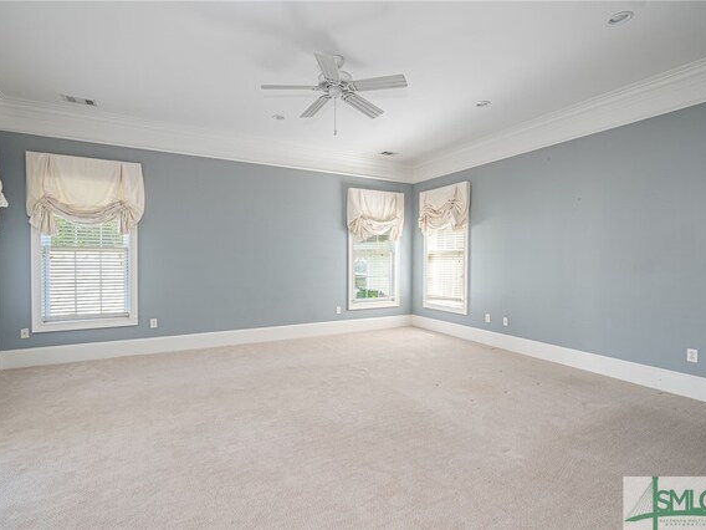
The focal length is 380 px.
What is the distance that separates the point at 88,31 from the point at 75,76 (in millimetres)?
905

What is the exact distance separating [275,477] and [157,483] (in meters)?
0.63

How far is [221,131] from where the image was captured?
5.05 m

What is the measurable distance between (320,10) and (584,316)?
3958 millimetres

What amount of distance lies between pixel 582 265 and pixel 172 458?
429 centimetres

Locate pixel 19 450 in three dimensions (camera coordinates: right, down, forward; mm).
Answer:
(-2115, 1178, 2416)

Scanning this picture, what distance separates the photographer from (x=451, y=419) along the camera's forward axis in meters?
2.89

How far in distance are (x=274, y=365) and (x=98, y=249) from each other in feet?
8.28

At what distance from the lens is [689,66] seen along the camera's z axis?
329 cm

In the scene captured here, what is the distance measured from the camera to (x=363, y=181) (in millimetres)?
6355

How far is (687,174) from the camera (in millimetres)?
3419

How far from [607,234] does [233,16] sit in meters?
4.02

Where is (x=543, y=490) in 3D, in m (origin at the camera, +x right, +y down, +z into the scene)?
(1.01, 1.20, 2.02)

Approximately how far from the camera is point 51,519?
1.80 meters

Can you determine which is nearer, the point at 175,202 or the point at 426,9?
the point at 426,9

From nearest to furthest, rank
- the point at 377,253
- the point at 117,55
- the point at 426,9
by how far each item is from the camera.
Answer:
the point at 426,9
the point at 117,55
the point at 377,253

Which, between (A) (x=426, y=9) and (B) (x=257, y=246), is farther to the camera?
(B) (x=257, y=246)

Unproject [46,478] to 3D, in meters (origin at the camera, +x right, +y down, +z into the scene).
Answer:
(-1.70, 1.19, 2.12)

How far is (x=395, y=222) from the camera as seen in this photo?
652 cm

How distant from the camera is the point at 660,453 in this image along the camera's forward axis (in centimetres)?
241

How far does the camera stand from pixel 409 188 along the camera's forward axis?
680 cm

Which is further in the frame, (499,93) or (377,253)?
(377,253)

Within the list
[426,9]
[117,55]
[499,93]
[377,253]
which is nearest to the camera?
[426,9]
